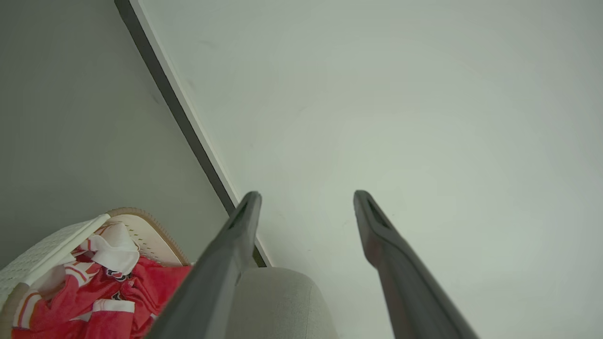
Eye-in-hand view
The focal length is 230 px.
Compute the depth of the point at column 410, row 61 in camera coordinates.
53 centimetres
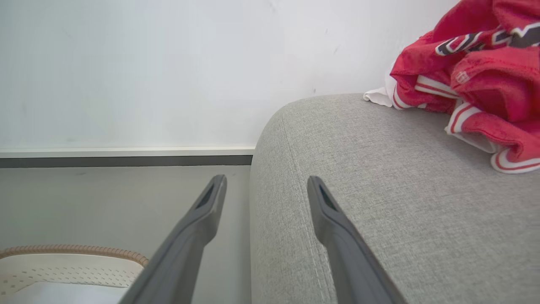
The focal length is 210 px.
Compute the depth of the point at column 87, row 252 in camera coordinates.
30 centimetres
